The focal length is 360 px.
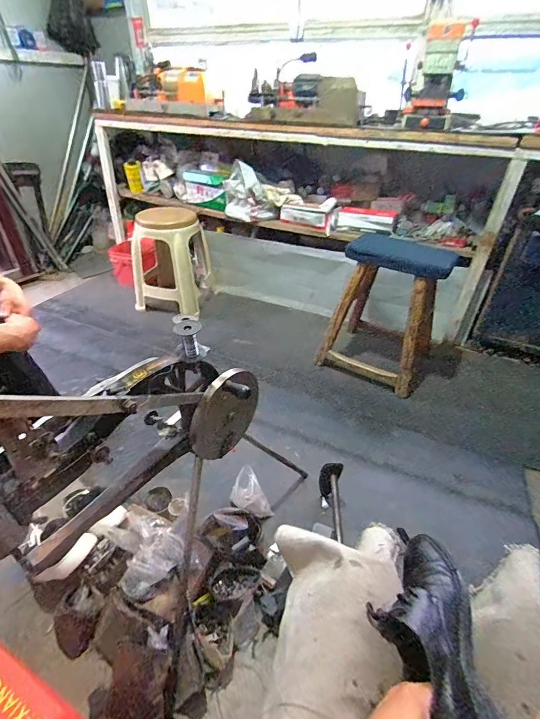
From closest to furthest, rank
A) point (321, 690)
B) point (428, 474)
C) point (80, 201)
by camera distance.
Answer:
point (321, 690)
point (428, 474)
point (80, 201)

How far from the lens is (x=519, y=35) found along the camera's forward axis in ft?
3.132

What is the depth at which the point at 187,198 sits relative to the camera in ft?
5.501

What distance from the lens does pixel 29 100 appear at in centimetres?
157.2

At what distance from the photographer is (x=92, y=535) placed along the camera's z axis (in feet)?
2.454

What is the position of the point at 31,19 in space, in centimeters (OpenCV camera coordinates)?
(-94.2, -134.4, 143.5)

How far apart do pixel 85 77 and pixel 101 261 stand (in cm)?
85.5

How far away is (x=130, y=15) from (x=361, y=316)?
1.550 meters

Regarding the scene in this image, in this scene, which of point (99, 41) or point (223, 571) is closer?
point (223, 571)

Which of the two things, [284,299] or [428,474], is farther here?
[284,299]

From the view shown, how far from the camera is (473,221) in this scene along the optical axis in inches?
48.57

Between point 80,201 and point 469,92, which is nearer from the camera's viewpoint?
point 469,92

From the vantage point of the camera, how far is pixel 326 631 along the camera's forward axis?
15.77 inches

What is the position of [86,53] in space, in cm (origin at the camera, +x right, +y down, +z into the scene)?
(-79.5, -133.0, 157.8)

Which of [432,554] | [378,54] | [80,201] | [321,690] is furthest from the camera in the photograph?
[80,201]

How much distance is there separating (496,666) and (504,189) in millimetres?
1188

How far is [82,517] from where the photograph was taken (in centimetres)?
48.5

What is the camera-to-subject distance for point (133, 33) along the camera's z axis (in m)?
1.495

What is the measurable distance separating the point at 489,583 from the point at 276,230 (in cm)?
146.7

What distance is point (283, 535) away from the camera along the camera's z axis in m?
0.583

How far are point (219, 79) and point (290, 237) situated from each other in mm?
675

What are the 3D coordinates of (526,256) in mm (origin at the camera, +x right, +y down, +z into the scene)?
(813, -327, 1153)

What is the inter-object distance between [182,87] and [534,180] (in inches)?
50.28
